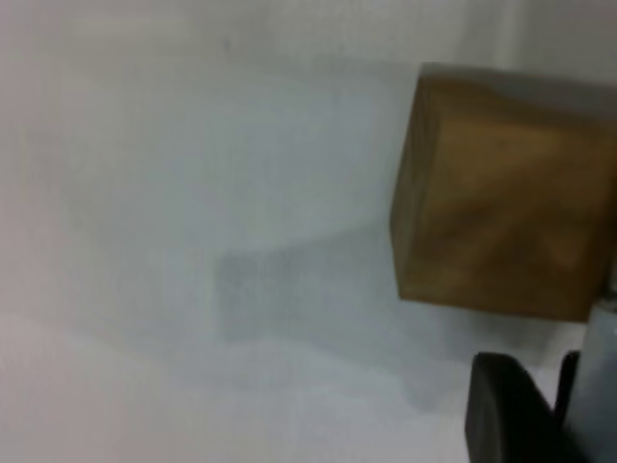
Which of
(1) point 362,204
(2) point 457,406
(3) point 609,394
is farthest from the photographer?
(2) point 457,406

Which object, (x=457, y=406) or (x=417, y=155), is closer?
(x=417, y=155)

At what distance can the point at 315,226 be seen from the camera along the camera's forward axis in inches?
6.23

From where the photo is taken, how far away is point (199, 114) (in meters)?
0.15

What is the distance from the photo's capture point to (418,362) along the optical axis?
0.18 m

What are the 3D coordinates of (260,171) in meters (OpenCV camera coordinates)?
(-0.011, -0.017, 0.152)

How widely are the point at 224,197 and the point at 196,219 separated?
1.1 cm

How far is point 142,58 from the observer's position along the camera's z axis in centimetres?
14.1

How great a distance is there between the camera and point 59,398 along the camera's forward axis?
7.61 inches

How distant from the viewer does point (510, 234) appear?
4.51 inches

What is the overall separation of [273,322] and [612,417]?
0.308 feet

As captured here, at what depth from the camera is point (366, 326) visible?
0.566 ft

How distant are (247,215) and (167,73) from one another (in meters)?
0.04

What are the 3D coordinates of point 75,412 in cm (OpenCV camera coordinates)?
(-7.5, 5.8, 19.6)

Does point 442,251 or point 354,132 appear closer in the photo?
point 442,251

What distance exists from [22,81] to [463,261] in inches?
4.46

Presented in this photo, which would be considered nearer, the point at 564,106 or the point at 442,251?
the point at 442,251

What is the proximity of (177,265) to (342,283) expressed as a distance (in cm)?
4.7

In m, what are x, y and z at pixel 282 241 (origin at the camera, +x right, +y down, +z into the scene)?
(-0.006, 0.001, 0.161)

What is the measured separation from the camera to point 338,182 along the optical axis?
0.15 metres

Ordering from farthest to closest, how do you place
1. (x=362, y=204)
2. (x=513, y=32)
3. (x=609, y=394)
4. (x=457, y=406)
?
(x=457, y=406) > (x=362, y=204) > (x=513, y=32) > (x=609, y=394)

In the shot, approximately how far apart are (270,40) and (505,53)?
54 mm

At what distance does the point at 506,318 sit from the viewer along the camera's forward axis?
168 millimetres
